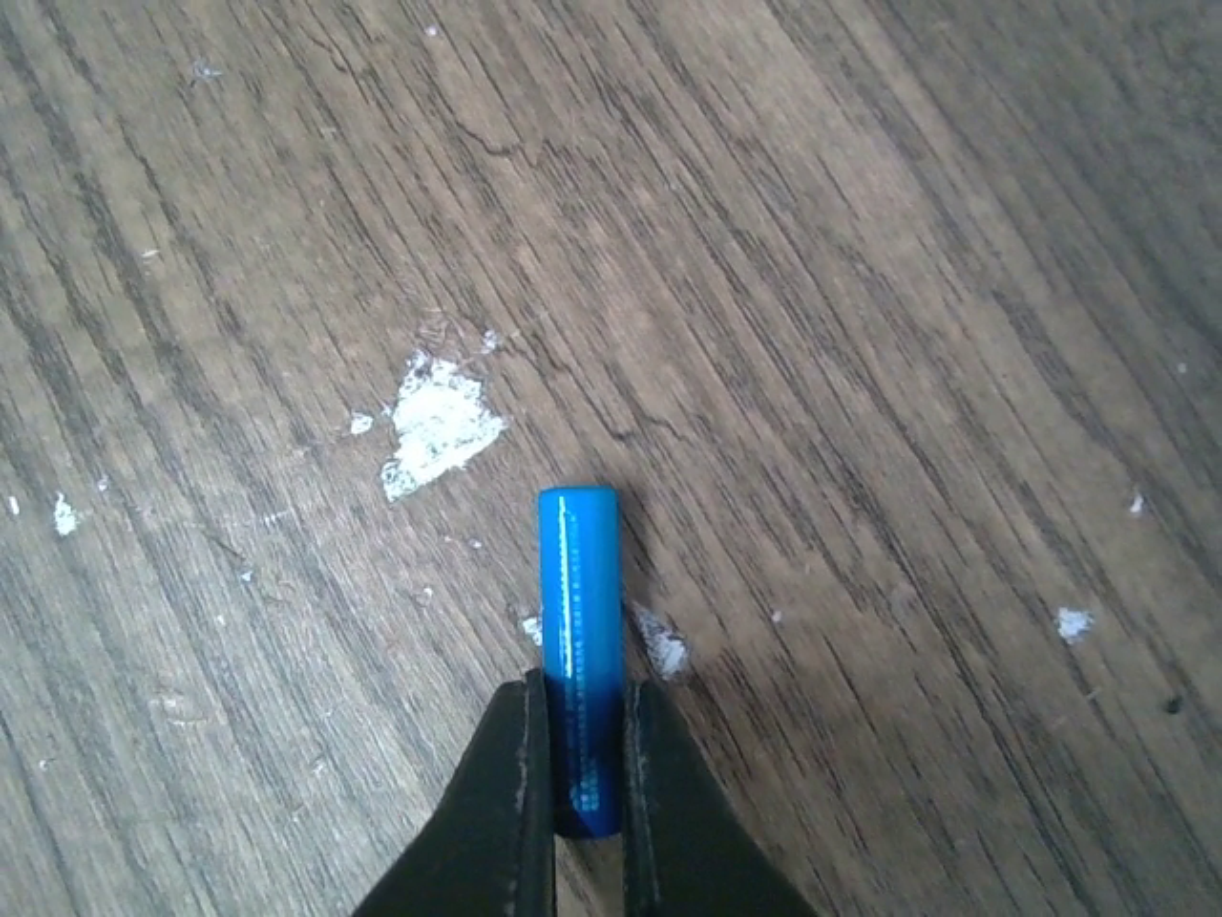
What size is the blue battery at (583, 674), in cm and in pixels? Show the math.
Actual span ≈ 4.2 cm
Endpoints: (577, 488), (590, 837)
Span in the image = √((590 − 577)² + (837 − 488)²) = 349 px
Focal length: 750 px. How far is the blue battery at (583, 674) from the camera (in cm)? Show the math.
Distance = focal length × actual span ÷ span in the image = 750 × 4.2 ÷ 349 = 9.0 cm
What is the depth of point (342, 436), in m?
0.106
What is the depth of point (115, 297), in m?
0.112
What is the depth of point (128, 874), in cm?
10.5
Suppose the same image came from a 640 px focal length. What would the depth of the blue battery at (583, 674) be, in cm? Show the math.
Distance = focal length × actual span ÷ span in the image = 640 × 4.2 ÷ 349 = 7.7 cm
